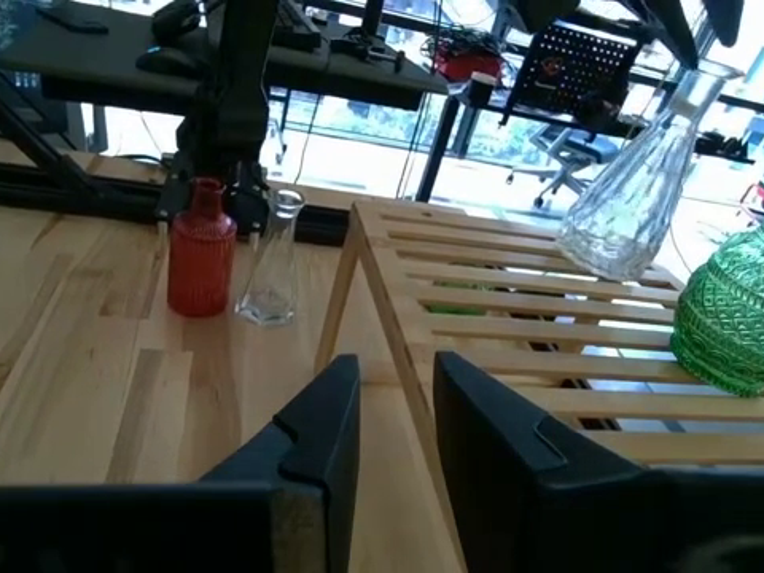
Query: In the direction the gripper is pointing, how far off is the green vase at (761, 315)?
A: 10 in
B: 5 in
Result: B: 5 in
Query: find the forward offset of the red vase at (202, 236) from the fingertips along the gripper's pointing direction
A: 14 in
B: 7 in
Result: A: 14 in
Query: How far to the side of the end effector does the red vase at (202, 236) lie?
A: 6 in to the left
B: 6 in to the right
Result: A: 6 in to the left
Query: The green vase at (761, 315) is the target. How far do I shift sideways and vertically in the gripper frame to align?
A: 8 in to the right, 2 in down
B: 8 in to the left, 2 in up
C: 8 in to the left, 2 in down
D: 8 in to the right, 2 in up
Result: A: 8 in to the right, 2 in down
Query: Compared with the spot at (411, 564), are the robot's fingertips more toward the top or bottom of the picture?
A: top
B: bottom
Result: A: top
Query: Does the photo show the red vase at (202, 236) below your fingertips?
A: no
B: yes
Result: A: no
